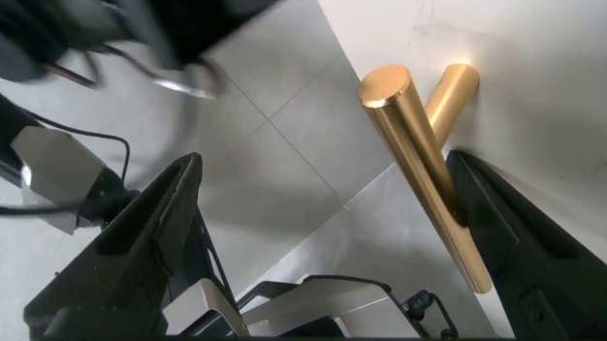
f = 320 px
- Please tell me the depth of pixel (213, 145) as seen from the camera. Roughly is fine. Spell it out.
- seventy centimetres
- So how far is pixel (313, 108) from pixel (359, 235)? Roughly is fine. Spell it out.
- thirty-five centimetres
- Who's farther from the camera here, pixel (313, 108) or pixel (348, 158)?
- pixel (348, 158)
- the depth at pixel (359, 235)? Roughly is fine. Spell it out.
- eighty-two centimetres
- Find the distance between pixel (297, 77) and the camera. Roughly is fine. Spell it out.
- sixty-seven centimetres
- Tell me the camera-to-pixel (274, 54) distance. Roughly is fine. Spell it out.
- sixty-three centimetres
